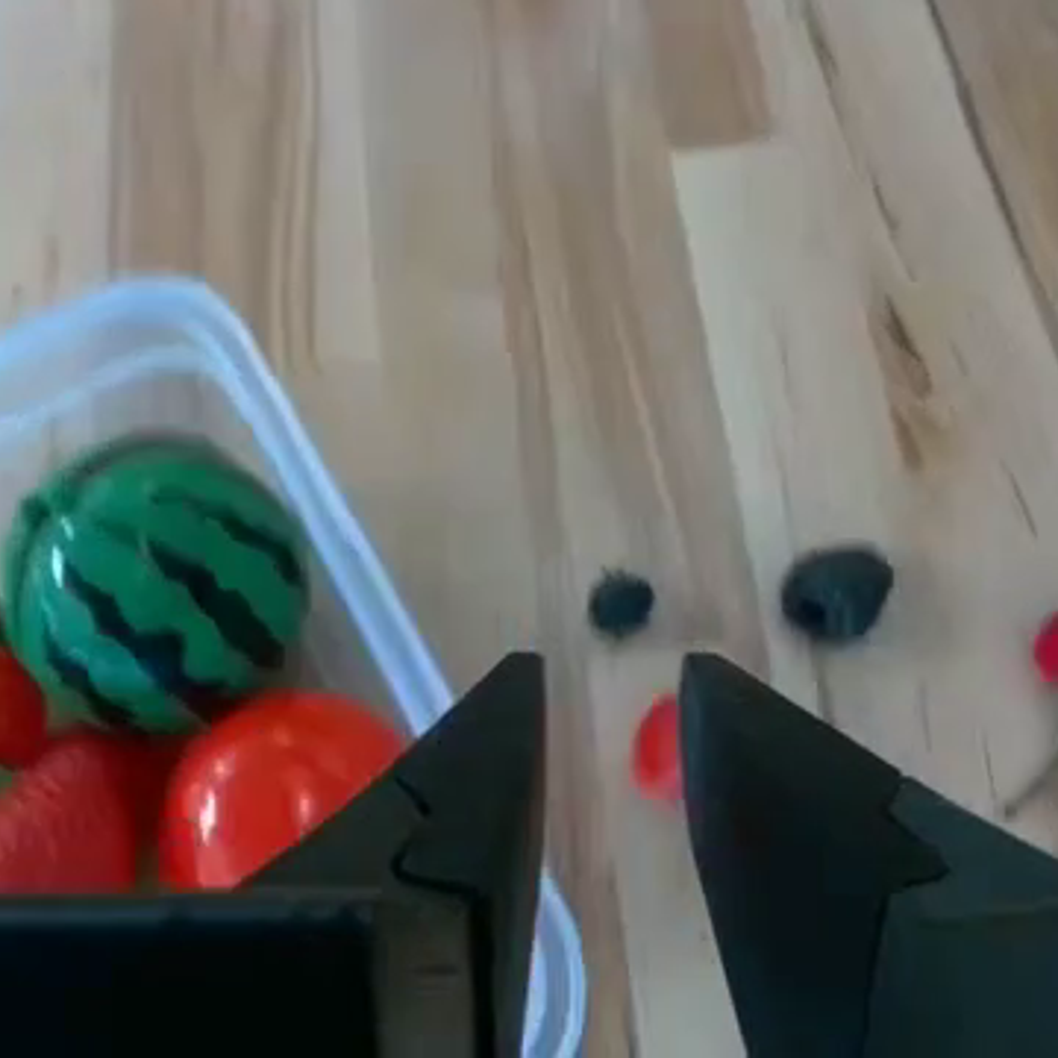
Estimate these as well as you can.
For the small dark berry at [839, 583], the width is 2 cm.
